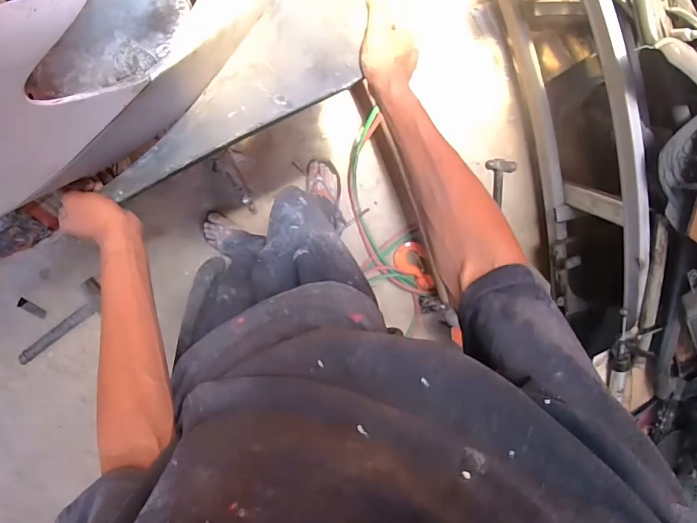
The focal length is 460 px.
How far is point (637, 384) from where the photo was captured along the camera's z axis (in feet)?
3.975

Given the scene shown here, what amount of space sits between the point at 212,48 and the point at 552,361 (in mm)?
432

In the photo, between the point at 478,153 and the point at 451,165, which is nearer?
the point at 451,165

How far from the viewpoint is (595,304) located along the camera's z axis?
1485 mm

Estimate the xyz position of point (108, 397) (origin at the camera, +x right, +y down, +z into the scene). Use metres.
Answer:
(-0.226, 0.126, 0.373)

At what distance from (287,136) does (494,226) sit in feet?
3.563

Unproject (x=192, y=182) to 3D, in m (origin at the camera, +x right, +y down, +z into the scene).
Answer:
(-0.450, -0.247, 1.285)

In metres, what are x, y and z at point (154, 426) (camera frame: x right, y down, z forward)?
(-0.179, 0.153, 0.374)

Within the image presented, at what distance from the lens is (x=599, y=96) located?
56.13 inches

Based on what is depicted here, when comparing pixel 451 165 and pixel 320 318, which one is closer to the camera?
pixel 451 165

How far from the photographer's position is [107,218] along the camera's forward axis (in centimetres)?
46.7

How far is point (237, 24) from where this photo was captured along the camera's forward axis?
44.6 centimetres

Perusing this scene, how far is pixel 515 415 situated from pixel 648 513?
0.357ft

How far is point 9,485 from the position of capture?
1.359m

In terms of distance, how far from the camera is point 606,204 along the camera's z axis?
57.89 inches

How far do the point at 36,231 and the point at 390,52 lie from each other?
1.912 ft

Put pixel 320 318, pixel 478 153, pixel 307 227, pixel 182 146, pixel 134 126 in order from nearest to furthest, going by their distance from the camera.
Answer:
pixel 134 126, pixel 182 146, pixel 320 318, pixel 307 227, pixel 478 153

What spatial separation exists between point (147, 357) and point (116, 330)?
0.043m

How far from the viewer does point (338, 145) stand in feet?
4.669

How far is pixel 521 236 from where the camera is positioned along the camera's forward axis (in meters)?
1.700

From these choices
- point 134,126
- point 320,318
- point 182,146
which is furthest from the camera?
point 320,318

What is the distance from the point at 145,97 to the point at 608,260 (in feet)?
5.232

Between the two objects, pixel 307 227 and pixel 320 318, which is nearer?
pixel 320 318
